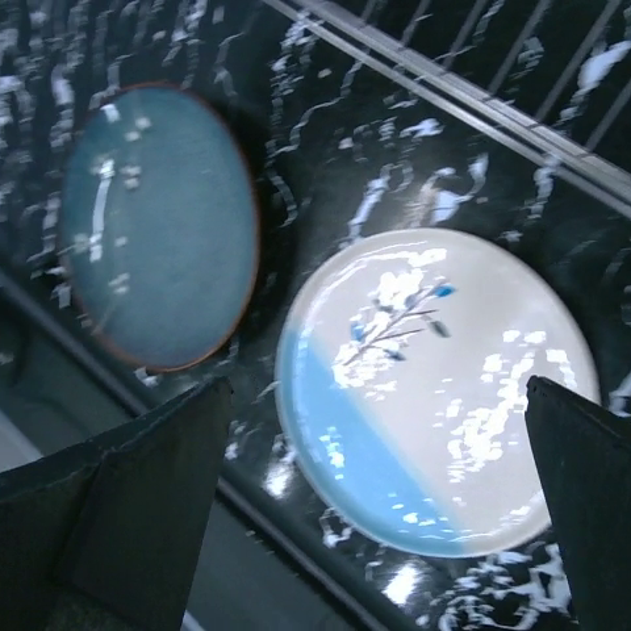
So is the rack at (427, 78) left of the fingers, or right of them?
Right
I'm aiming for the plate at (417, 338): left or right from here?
Right
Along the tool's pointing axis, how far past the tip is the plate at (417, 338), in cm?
11.8 centimeters
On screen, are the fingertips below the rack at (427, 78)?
Yes
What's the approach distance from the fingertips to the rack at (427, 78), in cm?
22.7 centimeters
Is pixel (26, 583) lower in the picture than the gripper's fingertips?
Yes
